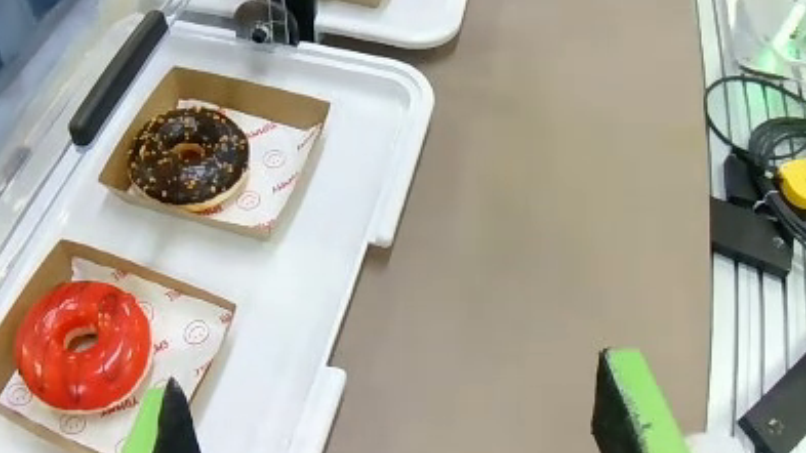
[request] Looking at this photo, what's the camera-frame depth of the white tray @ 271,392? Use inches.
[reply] 18.0 inches.
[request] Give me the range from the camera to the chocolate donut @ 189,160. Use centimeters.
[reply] 54.2 centimeters.
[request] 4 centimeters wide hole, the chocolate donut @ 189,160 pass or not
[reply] No.
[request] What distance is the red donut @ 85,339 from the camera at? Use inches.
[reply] 17.9 inches.
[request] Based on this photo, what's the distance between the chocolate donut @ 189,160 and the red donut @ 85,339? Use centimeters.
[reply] 15.5 centimeters.
